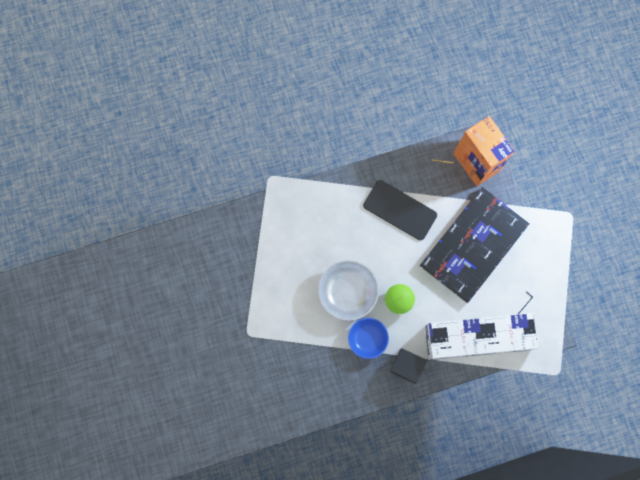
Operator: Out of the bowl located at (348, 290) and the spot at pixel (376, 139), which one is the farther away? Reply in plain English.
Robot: Farther: the spot at pixel (376, 139)
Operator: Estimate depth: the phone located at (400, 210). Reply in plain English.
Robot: Looks like 2.10 m.
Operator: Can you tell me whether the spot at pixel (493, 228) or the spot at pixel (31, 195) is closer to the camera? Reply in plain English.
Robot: The spot at pixel (493, 228) is closer.
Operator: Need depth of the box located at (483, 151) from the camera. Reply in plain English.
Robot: Somewhere near 1.96 m.
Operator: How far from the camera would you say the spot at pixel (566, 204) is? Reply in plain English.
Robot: The depth is 2.74 m.
